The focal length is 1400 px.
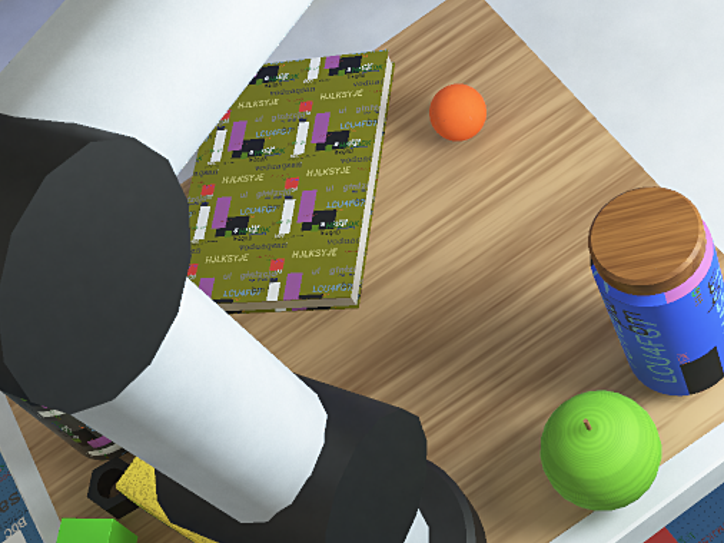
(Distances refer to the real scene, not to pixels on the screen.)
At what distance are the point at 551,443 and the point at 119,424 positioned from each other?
302 millimetres

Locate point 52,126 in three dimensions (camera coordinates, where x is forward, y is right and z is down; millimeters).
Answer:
(457, -101, -47)

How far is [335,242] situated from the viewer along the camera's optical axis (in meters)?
0.93

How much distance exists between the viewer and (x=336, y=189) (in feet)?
3.12

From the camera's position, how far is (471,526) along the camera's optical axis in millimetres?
781

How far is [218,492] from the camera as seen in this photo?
0.61 metres

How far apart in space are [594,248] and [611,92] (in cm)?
24.4

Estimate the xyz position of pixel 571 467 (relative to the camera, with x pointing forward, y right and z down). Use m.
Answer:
(0.754, 0.113, 0.106)

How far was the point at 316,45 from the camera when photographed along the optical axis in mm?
1049

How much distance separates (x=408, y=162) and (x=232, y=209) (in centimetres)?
12.7

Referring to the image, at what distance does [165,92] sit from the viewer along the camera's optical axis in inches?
19.27

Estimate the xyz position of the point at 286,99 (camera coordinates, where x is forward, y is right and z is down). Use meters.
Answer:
(1.009, -0.054, -0.124)

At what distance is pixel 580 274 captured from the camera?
2.871ft

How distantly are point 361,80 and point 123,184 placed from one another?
21.76 inches

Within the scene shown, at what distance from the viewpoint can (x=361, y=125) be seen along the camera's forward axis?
3.195 ft

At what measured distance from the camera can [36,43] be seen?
1.615ft
